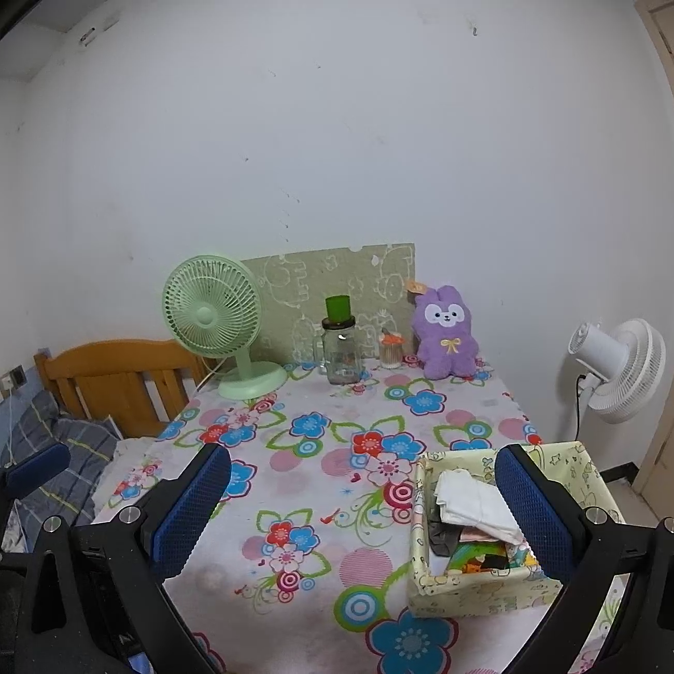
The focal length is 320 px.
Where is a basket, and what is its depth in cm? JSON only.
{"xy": [495, 590], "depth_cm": 17.9}
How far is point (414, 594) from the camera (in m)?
0.19
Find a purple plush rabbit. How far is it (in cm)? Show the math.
Position in the image: (449, 349)
Edges: (418, 337), (470, 328)
Size in pixels = √((470 - 418)² + (337 - 328)²) = 53 px
Real size ≈ 11.8 cm
Depth = focal length · real size / size in pixels = 320 · 11.8 / 53 = 71.2 cm
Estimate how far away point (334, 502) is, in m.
0.39
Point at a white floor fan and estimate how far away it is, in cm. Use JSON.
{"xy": [625, 361], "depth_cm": 59.1}
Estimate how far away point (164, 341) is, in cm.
80.1
